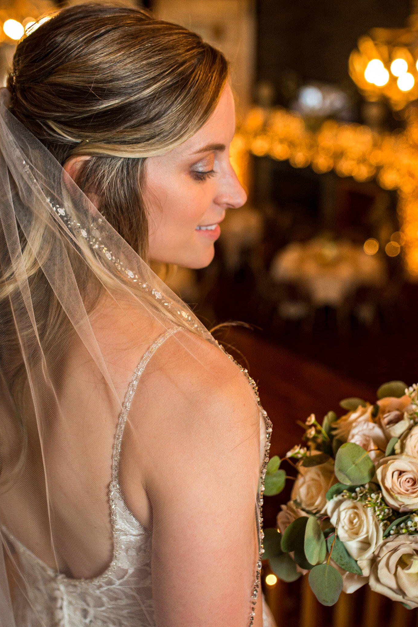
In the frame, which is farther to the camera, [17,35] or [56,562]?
[17,35]

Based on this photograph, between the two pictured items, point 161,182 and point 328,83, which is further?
point 328,83

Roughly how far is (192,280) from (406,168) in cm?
293

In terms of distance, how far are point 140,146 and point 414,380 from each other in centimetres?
438

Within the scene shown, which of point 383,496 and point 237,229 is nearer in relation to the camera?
point 383,496

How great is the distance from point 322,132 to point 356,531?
29.2 ft

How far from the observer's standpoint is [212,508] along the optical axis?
2.86ft

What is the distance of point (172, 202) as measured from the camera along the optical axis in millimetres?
1116

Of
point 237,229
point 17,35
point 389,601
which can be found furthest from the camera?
point 237,229

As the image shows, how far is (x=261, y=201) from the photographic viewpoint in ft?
37.3

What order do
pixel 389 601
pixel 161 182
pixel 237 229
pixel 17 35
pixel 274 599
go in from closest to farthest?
pixel 161 182, pixel 274 599, pixel 389 601, pixel 17 35, pixel 237 229

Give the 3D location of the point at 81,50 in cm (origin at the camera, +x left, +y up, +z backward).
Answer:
(19, 38, -103)

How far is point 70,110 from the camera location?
3.40 feet

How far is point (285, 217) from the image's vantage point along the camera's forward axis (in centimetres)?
949

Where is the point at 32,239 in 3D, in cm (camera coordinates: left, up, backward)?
(27, 11, -107)

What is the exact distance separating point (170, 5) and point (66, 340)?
11.6 metres

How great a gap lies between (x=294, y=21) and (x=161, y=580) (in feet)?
33.2

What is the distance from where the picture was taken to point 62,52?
105cm

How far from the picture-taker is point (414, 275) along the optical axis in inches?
336

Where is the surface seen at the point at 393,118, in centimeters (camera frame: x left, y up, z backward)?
(-233, 246, -887)

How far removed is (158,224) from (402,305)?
6.93 metres

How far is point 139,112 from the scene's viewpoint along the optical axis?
102 cm

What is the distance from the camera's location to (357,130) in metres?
9.05
